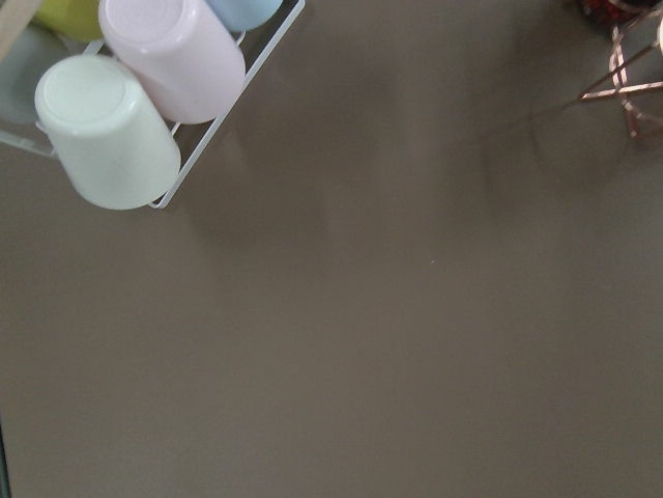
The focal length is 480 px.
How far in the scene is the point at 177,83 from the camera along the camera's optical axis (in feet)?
0.90

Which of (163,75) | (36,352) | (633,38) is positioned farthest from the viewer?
(633,38)

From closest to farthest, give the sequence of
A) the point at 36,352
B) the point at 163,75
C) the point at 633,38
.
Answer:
1. the point at 163,75
2. the point at 36,352
3. the point at 633,38

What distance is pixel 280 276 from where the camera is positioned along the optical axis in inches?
17.08

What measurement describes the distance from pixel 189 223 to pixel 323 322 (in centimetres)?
15.0

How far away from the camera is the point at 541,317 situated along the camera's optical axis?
1.456 feet

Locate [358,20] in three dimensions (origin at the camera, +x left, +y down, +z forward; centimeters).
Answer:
(-2.5, -21.8, 45.4)

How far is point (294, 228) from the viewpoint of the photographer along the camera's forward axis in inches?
17.25

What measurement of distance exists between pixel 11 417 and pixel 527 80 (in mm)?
559

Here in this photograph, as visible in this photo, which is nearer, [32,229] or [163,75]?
[163,75]

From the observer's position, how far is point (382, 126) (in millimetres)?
447

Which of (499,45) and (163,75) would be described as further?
(499,45)

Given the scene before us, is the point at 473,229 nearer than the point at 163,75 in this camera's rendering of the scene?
No

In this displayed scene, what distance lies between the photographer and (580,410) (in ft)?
1.43

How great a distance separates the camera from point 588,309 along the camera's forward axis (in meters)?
0.45

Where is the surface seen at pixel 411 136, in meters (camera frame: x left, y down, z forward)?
(-0.074, -0.107, 0.448)

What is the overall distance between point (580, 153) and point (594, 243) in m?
0.09

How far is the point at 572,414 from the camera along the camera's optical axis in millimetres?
436

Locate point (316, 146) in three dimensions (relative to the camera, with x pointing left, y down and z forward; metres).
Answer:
(0.014, -0.097, 0.446)

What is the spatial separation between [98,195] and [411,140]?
27.6cm

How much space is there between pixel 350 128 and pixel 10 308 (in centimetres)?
34.3

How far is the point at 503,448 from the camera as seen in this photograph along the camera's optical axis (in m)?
0.43

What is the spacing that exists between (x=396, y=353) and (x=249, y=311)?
13.7cm
